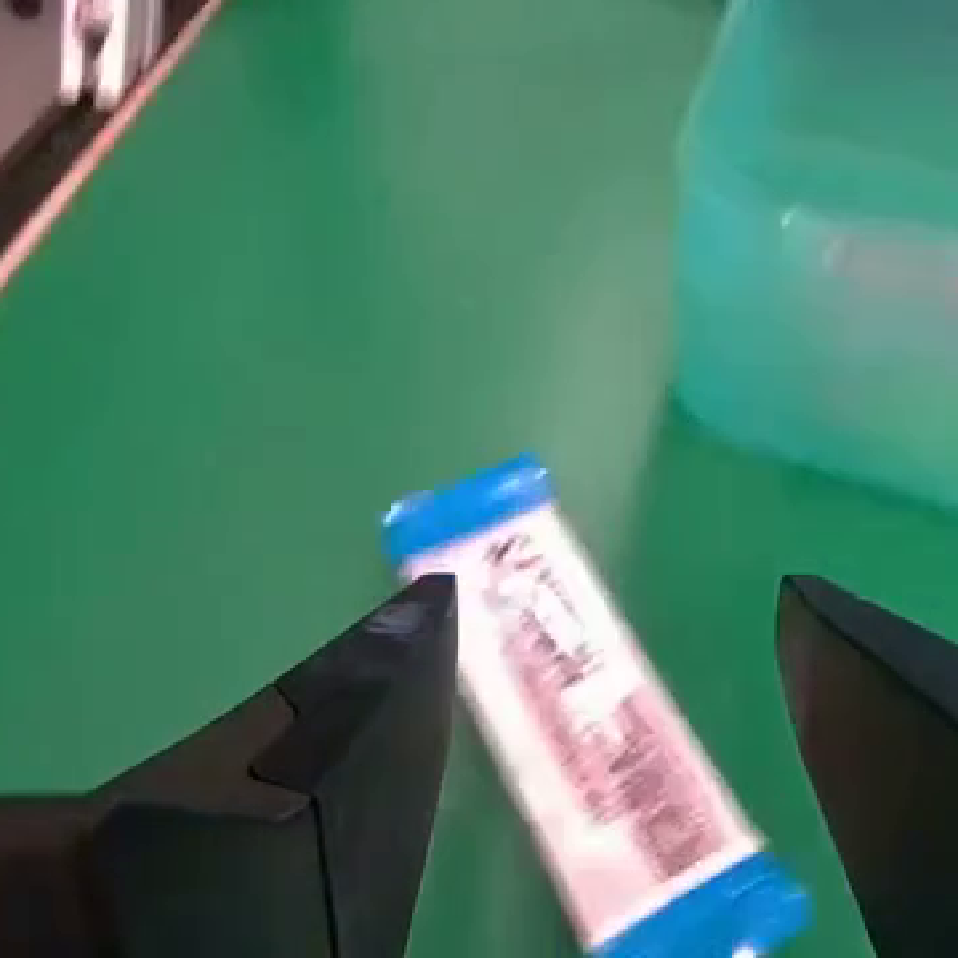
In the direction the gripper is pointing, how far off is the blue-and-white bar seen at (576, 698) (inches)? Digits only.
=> 0.9
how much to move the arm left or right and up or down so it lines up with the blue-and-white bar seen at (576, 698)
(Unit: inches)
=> 0.3 to the left, 1.1 down
